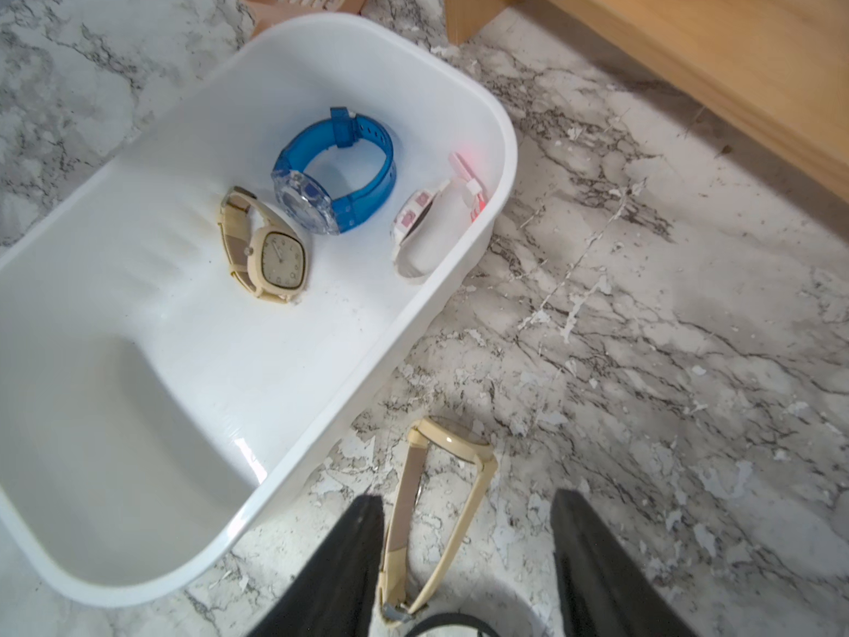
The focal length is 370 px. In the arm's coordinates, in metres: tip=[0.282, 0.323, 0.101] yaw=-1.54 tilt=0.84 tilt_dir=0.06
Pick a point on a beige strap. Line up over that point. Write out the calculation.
Beige strap: at (426, 431)
Spot straight below the gripper: (463, 491)
Offset right in the picture ~ -0.016 m
Offset up in the picture ~ 0.024 m
Picture right, in the arm's axes = (cos(yaw), sin(yaw)) = (cos(-1.54), sin(-1.54)) = (0.031, -1.000)
Picture up, in the arm's axes = (-sin(yaw), cos(yaw)) = (1.000, 0.031)
Move = offset right * picture right + offset up * picture up = -0.016 * (0.031, -1.000) + 0.024 * (1.000, 0.031) = (0.024, 0.017) m
Target = tip + move = (0.282, 0.323) + (0.024, 0.017) = (0.306, 0.340) m
Length of the move = sqrt(0.024**2 + 0.017**2) = 0.029 m
Already lined up (within 0.02 m)? 0.029 >= 0.02, so no
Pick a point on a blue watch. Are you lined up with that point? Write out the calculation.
Blue watch: at (321, 213)
Spot straight below the gripper: (463, 491)
Offset right in the picture ~ -0.078 m
Offset up in the picture ~ 0.130 m
Picture right, in the arm's axes = (cos(yaw), sin(yaw)) = (cos(-1.54), sin(-1.54)) = (0.031, -1.000)
Picture up, in the arm's axes = (-sin(yaw), cos(yaw)) = (1.000, 0.031)
Move = offset right * picture right + offset up * picture up = -0.078 * (0.031, -1.000) + 0.130 * (1.000, 0.031) = (0.128, 0.082) m
Target = tip + move = (0.282, 0.323) + (0.128, 0.082) = (0.410, 0.405) m
Length of the move = sqrt(0.128**2 + 0.082**2) = 0.152 m
Lined up (within 0.02 m)? 0.152 >= 0.02, so no
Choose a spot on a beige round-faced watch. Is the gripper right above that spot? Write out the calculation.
Beige round-faced watch: at (266, 257)
Spot straight below the gripper: (463, 491)
Offset right in the picture ~ -0.105 m
Offset up in the picture ~ 0.106 m
Picture right, in the arm's axes = (cos(yaw), sin(yaw)) = (cos(-1.54), sin(-1.54)) = (0.031, -1.000)
Picture up, in the arm's axes = (-sin(yaw), cos(yaw)) = (1.000, 0.031)
Move = offset right * picture right + offset up * picture up = -0.105 * (0.031, -1.000) + 0.106 * (1.000, 0.031) = (0.103, 0.108) m
Target = tip + move = (0.282, 0.323) + (0.103, 0.108) = (0.385, 0.431) m
Length of the move = sqrt(0.103**2 + 0.108**2) = 0.149 m
Lined up (within 0.02 m)? 0.149 >= 0.02, so no
